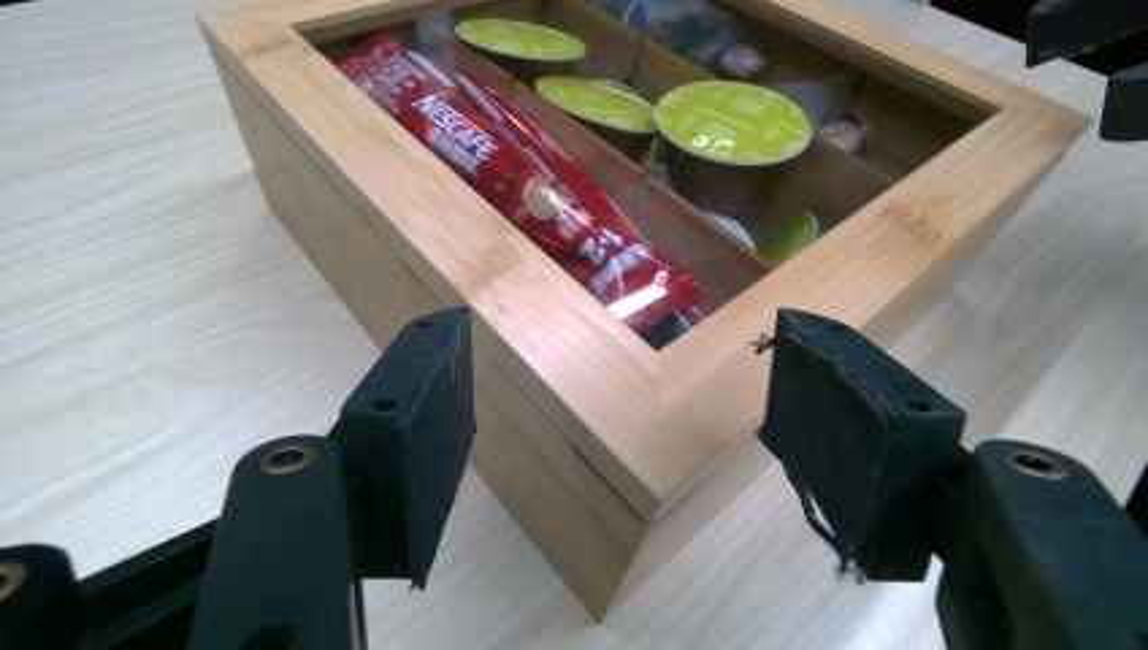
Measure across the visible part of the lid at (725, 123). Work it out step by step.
Physical size ≈ 5.3 cm
Endpoints: (656, 123), (810, 123)
Size in pixels = 810 − 656 = 154 px
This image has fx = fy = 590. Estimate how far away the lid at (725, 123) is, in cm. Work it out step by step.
Distance from the camera = focal length × physical size / size in pixels = 590 × 5.3 / 154 = 20.3 cm
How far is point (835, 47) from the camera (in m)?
0.246
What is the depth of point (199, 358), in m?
0.215
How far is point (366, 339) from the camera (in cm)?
22.7
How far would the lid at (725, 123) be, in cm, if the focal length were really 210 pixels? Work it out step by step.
Distance from the camera = focal length × physical size / size in pixels = 210 × 5.3 / 154 = 7.2 cm
